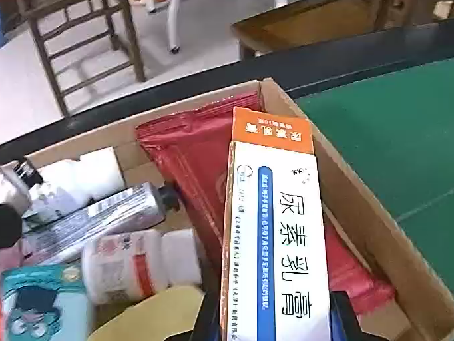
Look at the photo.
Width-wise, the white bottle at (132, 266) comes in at 3.1 cm.
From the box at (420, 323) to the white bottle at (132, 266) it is 14.5 cm.
